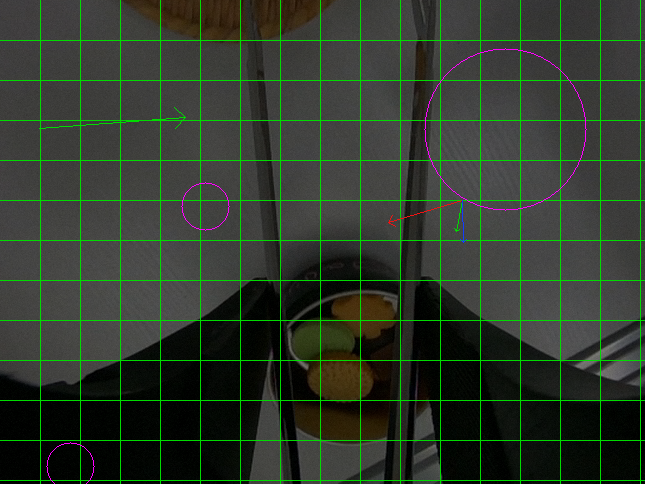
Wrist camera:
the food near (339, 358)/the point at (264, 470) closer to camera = The food near (339, 358)
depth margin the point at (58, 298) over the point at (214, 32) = 0.068 m
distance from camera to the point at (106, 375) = 0.077 m
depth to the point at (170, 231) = 0.325 m
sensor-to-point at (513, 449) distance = 0.065 m
